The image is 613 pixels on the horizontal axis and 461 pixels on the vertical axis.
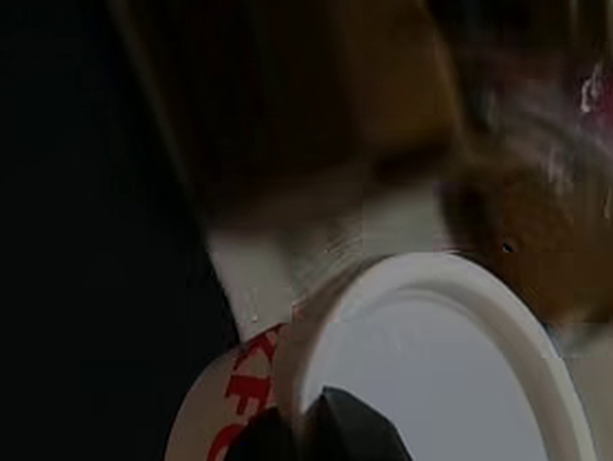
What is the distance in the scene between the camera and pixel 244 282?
39.29 inches

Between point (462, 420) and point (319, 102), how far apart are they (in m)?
0.71

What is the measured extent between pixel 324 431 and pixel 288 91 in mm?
765

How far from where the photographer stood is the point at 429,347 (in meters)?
0.13

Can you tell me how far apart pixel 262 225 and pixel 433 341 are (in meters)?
0.86

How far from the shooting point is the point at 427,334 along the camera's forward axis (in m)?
0.13

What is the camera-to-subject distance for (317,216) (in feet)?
3.23

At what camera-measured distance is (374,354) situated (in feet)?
0.41

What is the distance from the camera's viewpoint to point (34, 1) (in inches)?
34.56

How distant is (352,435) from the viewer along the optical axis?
0.296 ft

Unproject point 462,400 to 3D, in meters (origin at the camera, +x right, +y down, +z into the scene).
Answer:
(0.024, 0.026, 0.137)

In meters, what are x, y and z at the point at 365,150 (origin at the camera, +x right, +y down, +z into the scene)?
(0.052, -0.071, 0.816)

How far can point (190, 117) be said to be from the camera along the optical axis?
0.93m

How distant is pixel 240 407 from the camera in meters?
0.12

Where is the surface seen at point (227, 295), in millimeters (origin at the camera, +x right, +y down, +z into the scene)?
(-88, 73, 970)
